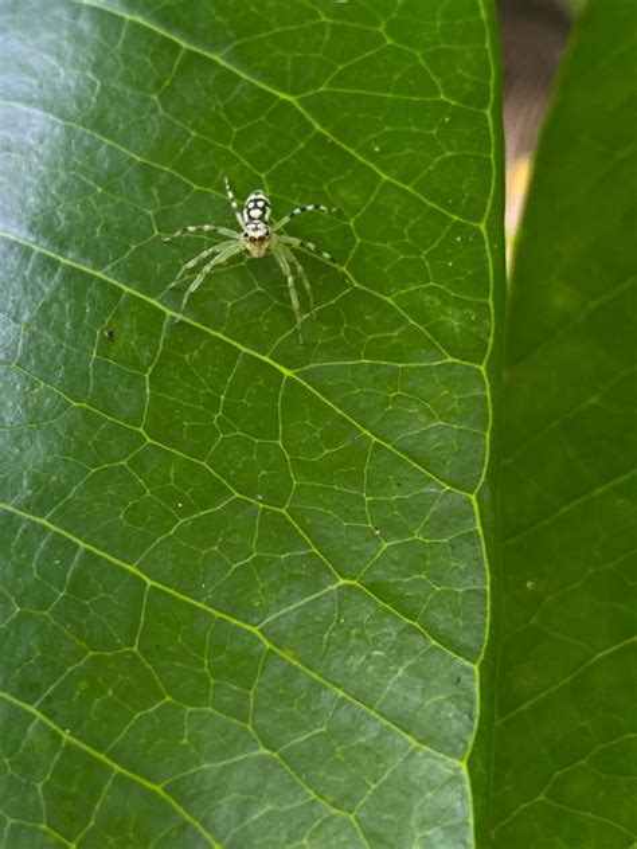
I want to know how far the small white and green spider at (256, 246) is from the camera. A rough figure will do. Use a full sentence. Seen from the camera, the small white and green spider at (256, 246) lies at a depth of 13 centimetres.
